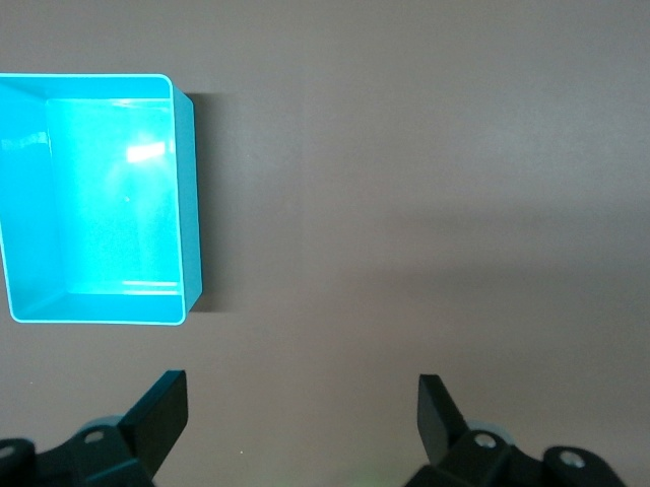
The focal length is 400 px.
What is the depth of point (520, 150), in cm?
58.0
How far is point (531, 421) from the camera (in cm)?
65.9
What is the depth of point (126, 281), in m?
0.63
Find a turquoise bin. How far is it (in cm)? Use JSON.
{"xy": [100, 210], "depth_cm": 60.6}
